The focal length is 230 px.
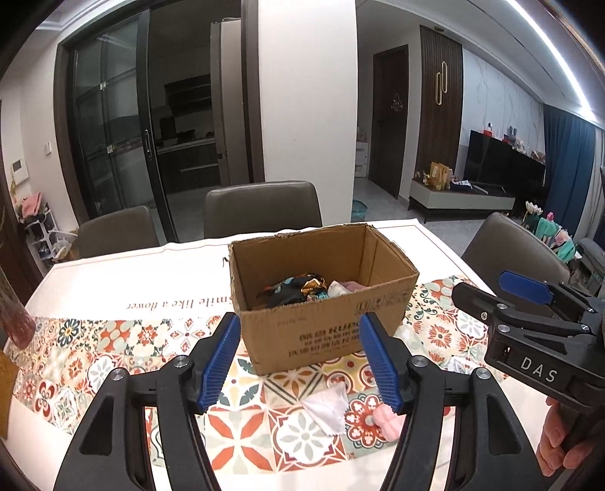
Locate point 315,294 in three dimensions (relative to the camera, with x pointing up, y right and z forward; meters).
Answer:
(-0.057, 0.023, 0.350)

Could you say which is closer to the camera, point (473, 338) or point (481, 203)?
point (473, 338)

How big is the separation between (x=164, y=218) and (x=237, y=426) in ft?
5.268

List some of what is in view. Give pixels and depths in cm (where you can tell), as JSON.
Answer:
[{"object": "pale rolled cloth", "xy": [338, 289]}, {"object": "tabletop", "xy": [113, 272], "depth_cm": 52.4}, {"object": "tile-patterned cloth", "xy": [94, 351]}, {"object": "dark patterned scarf", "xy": [298, 289], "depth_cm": 35.8}]

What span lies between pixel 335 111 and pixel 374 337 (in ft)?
4.736

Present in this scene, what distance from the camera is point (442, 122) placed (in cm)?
195.4

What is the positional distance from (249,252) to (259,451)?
29.2 cm

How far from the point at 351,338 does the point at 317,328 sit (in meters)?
0.070

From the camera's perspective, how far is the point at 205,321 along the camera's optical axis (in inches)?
15.95

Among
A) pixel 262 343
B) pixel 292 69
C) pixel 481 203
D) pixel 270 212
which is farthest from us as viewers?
pixel 481 203

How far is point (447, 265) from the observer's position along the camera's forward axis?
0.526m

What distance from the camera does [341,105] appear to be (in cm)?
118.2

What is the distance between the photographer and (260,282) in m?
0.391

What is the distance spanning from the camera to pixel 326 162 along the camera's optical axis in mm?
1388

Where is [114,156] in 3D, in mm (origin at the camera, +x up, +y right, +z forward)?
(707, -1305, 1137)

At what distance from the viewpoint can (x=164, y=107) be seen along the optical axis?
2500mm

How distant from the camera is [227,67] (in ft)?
3.504

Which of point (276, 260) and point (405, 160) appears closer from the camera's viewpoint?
point (276, 260)
